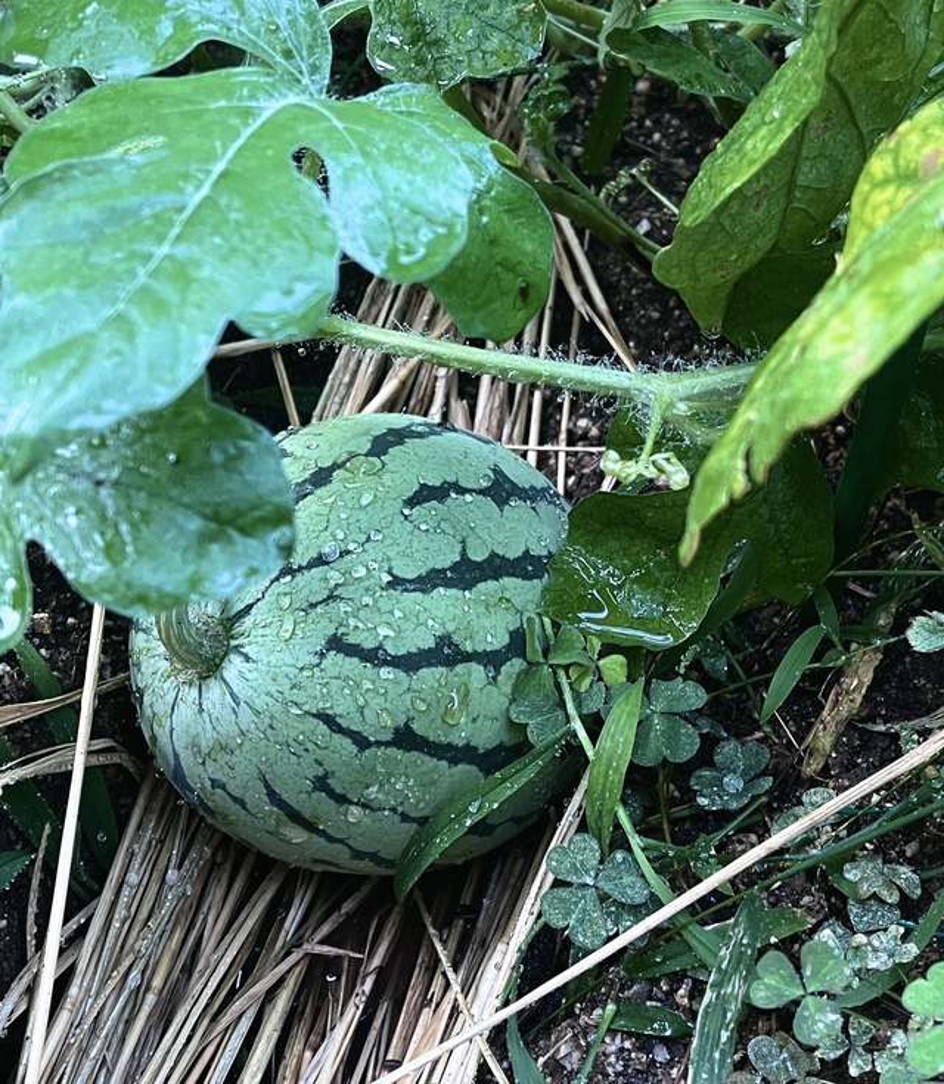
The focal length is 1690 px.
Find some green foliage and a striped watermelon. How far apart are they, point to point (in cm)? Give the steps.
Green foliage: pixel (593, 893), depth ≈ 44.4 cm
Striped watermelon: pixel (362, 649), depth ≈ 45.8 cm
Offset across the image ≈ 8.8 cm
Depth offset = 45.8 − 44.4 = 1.4 cm
Straight-line distance = √(offset across the image² + depth offset²) = √(8.8² + 1.4²) = 8.9 cm
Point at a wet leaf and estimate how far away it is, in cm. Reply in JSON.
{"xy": [648, 568], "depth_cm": 45.5}
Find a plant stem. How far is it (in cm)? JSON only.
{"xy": [542, 369], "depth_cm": 41.6}
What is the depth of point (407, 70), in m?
0.439
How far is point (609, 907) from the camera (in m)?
0.443
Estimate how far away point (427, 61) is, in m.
0.441
